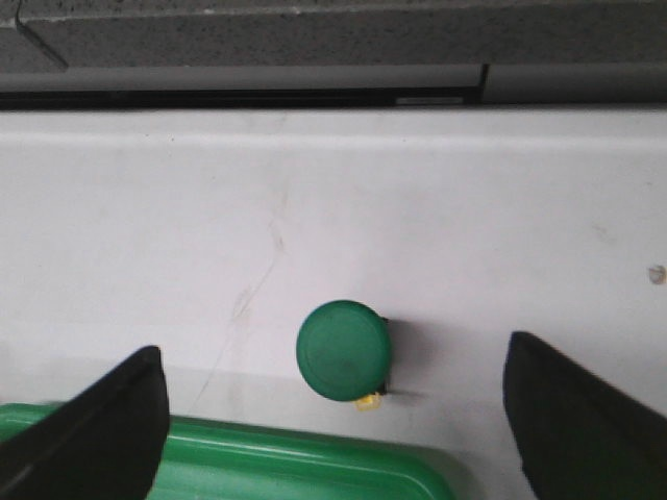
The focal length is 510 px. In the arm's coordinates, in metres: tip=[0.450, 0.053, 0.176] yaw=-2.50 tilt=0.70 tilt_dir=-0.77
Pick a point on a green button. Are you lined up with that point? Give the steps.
Green button: at (344, 346)
Where the gripper would land if lowered straight down: (372, 393)
Offset right in the image ~ -0.010 m
Offset up in the image ~ 0.018 m
Image right, in the arm's axes = (cos(yaw), sin(yaw)) = (cos(-2.50), sin(-2.50)) = (-0.801, -0.598)
Image up, in the arm's axes = (-sin(yaw), cos(yaw)) = (0.598, -0.801)
Move = offset right * image right + offset up * image up = -0.010 * (-0.801, -0.598) + 0.018 * (0.598, -0.801) = (0.019, -0.008) m
New position = tip + move = (0.450, 0.053) + (0.019, -0.008) = (0.469, 0.045) m
Distance to move = sqrt(0.019**2 + (-0.008)**2) = 0.021 m
Lined up (within 0.02 m)? 0.021 >= 0.02, so no
